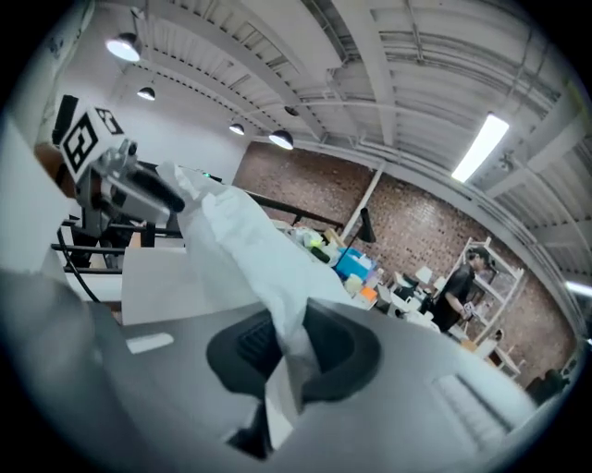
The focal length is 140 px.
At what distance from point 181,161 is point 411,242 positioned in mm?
7132

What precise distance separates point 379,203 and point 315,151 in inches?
87.12

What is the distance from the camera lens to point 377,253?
245.9 centimetres

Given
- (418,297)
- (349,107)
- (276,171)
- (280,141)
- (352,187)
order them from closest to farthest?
1. (418,297)
2. (349,107)
3. (280,141)
4. (352,187)
5. (276,171)

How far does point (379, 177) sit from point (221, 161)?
227.62 inches

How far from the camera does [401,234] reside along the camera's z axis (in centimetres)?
224.1

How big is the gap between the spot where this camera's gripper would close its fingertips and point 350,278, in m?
0.796

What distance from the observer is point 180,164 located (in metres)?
3.967

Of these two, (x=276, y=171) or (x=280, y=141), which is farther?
(x=276, y=171)

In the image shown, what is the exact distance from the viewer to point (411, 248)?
2120mm

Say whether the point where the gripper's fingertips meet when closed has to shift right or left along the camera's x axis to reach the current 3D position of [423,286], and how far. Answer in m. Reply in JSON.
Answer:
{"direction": "right", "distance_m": 2.225}

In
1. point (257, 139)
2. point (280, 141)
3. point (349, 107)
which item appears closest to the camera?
point (349, 107)

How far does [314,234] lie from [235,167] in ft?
20.392

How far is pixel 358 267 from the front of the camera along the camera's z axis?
96.6 centimetres

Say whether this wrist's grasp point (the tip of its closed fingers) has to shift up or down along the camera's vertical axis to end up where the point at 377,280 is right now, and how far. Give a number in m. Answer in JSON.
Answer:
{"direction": "down", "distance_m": 0.322}

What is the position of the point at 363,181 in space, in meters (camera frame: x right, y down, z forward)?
(1.429, -1.046, 2.748)

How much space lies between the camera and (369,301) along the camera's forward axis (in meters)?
0.640

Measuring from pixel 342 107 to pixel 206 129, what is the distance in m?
4.962

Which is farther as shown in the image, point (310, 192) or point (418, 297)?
point (310, 192)

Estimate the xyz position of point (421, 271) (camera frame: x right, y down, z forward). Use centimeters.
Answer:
(168.3, 56.2, 148.6)

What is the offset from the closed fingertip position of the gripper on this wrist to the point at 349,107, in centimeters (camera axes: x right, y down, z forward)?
(91.8, -222.0, 179.7)

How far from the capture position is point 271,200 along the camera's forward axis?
1242 millimetres

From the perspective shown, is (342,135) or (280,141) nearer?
(280,141)

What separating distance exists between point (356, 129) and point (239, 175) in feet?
16.918

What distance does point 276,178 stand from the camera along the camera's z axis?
4.292 meters

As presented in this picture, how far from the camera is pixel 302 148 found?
3.761 metres

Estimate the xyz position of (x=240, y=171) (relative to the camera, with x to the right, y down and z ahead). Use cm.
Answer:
(-257.6, -263.1, 571.4)
